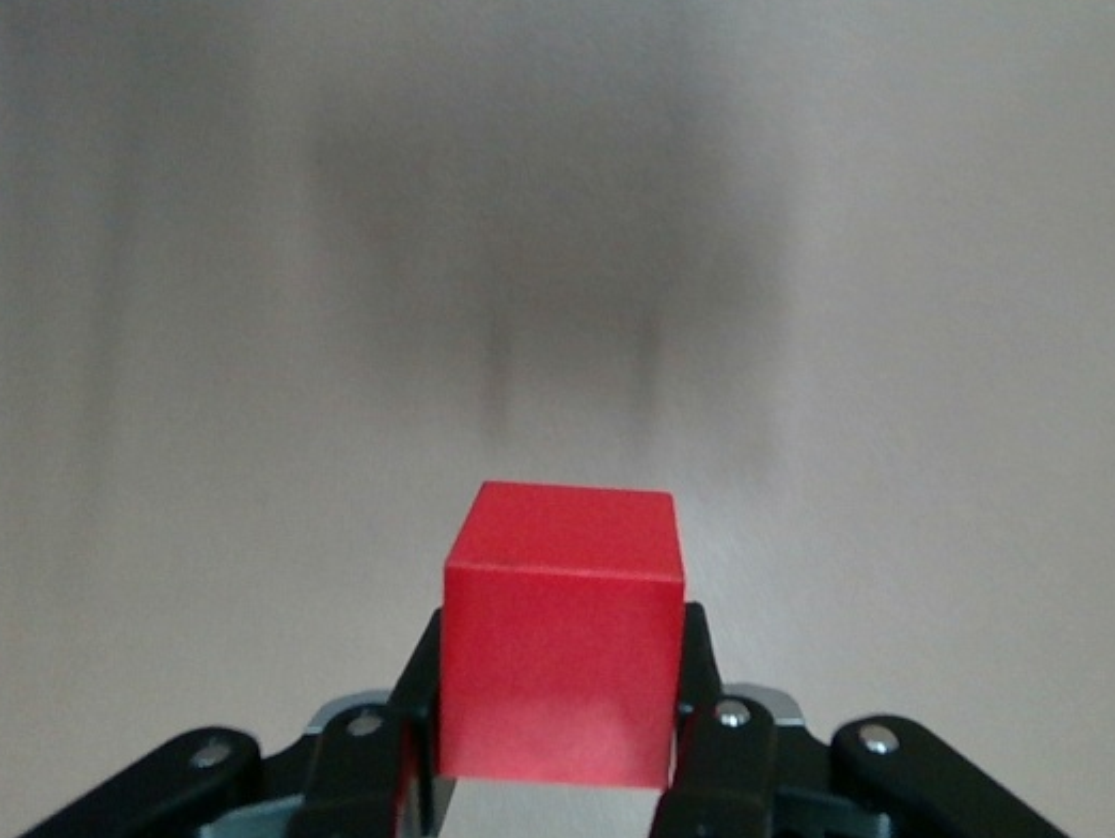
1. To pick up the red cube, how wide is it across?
around 3.4 centimeters
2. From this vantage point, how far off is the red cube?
around 11.7 centimeters
